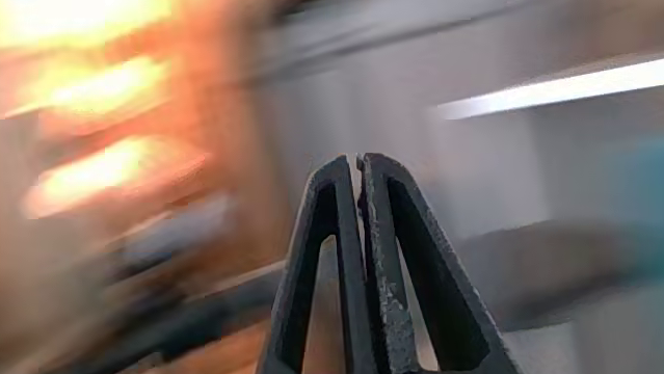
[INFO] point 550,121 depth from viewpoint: 5 feet
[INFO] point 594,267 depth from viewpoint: 4 feet
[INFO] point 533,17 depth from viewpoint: 10 feet
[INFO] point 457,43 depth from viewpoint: 9 feet
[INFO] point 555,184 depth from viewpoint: 5 feet
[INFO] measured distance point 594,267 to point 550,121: 2 feet
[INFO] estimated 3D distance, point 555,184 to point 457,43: 4 feet
